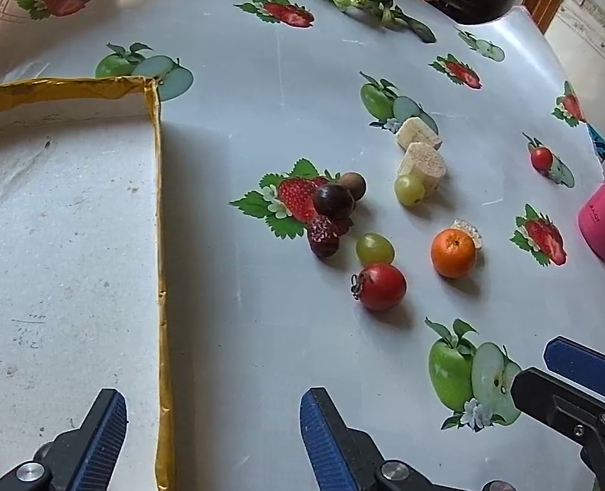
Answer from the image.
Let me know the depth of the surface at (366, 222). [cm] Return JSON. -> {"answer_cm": 28.7}
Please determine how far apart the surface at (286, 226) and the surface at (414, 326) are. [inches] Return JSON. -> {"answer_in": 4.3}
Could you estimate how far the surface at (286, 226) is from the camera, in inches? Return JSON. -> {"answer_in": 10.3}
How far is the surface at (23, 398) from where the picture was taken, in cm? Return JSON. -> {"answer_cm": 14.9}
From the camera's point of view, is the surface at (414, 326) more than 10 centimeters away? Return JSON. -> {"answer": true}
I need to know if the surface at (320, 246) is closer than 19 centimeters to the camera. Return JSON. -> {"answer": false}
